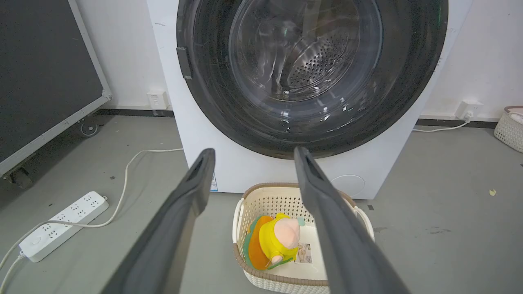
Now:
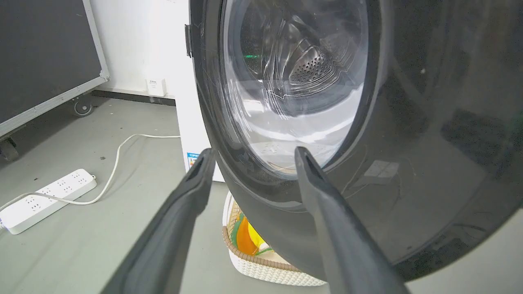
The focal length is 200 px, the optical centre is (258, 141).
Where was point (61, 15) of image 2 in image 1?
[58, 41]
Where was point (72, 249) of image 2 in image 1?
[90, 273]
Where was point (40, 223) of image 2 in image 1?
[58, 249]
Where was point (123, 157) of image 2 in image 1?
[131, 175]
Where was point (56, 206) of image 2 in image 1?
[71, 231]
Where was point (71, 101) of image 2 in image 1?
[77, 123]
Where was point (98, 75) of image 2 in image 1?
[100, 95]
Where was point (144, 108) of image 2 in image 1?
[148, 122]
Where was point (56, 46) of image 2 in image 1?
[56, 72]
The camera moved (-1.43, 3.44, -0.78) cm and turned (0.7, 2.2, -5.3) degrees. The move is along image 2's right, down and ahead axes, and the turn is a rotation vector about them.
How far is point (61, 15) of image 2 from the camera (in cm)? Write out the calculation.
Match in image 1: (58, 41)
Lens distortion: too large to triangulate
Estimated depth ≈ 74.7 cm
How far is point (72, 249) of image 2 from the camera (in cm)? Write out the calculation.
Match in image 1: (90, 273)
Lens distortion: too large to triangulate
Estimated depth ≈ 50.1 cm
